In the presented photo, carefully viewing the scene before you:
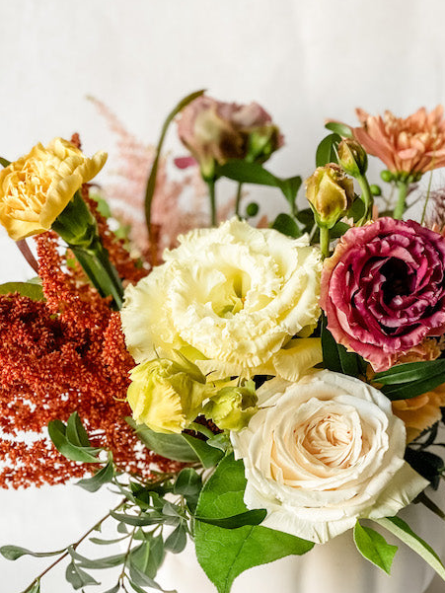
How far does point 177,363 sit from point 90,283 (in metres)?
0.17

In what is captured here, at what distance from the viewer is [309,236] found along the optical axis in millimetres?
582

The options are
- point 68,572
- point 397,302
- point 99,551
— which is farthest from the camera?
point 99,551

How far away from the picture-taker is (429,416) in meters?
0.58

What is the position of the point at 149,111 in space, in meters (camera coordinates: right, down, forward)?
(-0.07, -0.18, 0.97)

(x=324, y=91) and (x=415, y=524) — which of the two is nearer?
(x=415, y=524)

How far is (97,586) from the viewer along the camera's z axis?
2.77 feet

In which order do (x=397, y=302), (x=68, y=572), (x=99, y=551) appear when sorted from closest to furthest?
(x=397, y=302)
(x=68, y=572)
(x=99, y=551)

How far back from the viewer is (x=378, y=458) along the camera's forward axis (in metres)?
0.52

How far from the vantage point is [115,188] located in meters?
0.90

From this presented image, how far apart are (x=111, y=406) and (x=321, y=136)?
1.43ft

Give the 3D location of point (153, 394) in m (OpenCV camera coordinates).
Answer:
(-0.04, 0.05, 0.51)

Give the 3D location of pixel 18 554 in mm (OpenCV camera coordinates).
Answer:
(-126, 159, 594)

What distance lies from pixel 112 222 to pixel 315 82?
0.78 feet

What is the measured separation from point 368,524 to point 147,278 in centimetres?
21

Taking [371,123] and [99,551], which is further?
[99,551]

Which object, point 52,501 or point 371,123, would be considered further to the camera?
point 52,501

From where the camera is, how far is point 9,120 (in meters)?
0.98

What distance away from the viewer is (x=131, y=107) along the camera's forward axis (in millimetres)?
969

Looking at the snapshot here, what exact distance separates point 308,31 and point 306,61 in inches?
1.1

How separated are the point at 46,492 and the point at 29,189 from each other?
0.50 metres

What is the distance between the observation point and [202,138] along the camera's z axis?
2.68ft

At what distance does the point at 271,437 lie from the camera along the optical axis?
1.76 feet
